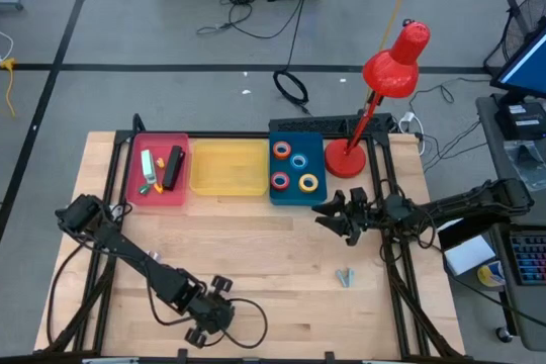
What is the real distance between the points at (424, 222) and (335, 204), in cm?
23.4
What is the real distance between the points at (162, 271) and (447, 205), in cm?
70.6
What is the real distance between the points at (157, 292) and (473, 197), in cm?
76.4
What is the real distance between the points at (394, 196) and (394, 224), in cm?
12.1
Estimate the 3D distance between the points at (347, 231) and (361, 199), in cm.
8.9
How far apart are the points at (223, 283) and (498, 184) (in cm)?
72.6
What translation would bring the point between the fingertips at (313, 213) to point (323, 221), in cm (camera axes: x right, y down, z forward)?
1.9, 1.9, -2.3
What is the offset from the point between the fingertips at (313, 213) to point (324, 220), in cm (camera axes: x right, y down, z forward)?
2.1, 1.6, -2.6
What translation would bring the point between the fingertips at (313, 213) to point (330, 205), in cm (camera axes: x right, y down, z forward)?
4.8, -2.1, 1.6
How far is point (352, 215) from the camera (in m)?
0.849
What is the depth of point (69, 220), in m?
0.653
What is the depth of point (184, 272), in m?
0.722
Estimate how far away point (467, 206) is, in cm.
77.3
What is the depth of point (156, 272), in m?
0.684
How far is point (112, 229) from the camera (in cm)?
64.3
